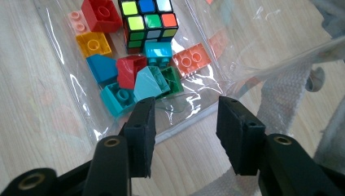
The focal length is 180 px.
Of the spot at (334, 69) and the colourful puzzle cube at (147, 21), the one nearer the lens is the colourful puzzle cube at (147, 21).
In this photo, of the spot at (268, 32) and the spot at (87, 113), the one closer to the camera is the spot at (87, 113).
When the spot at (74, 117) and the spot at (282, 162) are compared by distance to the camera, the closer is the spot at (282, 162).
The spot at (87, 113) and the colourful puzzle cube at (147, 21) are 5.0 inches apart.
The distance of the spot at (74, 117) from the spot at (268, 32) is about 12.4 inches.
